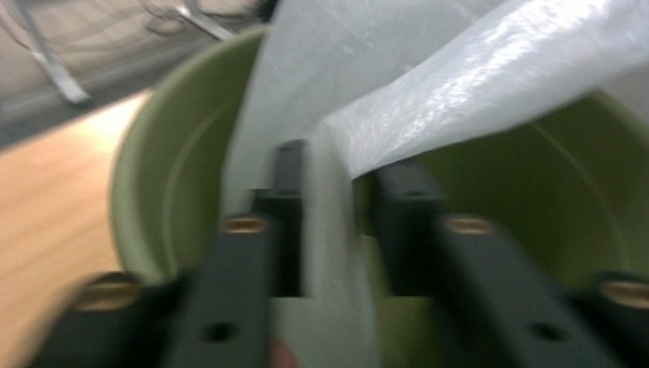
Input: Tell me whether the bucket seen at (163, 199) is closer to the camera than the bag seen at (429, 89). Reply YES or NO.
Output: NO.
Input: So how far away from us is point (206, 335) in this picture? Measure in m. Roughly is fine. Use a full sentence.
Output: The estimated depth of point (206, 335) from the camera is 0.05 m.
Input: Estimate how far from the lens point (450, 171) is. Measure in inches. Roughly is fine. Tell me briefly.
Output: The distance from the camera to point (450, 171) is 10 in.
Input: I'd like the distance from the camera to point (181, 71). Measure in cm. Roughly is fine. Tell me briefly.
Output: Looking through the camera, point (181, 71) is about 17 cm away.
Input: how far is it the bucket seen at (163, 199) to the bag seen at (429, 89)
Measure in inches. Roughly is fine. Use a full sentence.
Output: The distance separating the bucket seen at (163, 199) and the bag seen at (429, 89) is roughly 4 in.
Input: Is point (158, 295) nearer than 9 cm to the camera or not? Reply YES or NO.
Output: YES.
